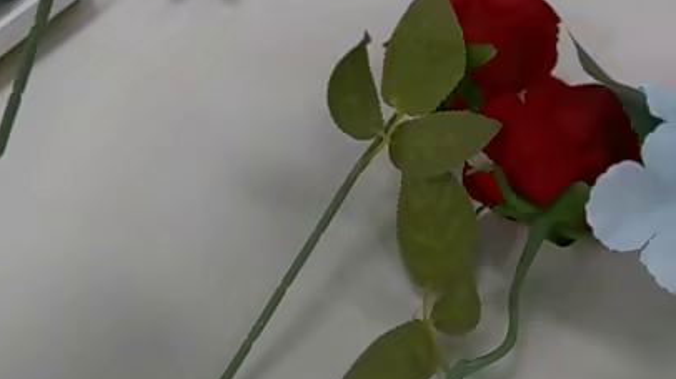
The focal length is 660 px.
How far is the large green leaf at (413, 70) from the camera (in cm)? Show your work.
Actual size ≈ 5.5 cm
Endpoints: (389, 104), (456, 15)
Size in pixels = sqrt((456 - 389)^2 + (104 - 15)^2) = 111 px
Distance from the camera = focal length * actual size / size in pixels = 660 * 5.5 / 111 = 32.7 cm
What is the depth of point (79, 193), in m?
0.472
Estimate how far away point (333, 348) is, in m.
0.335
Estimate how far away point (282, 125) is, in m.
0.441
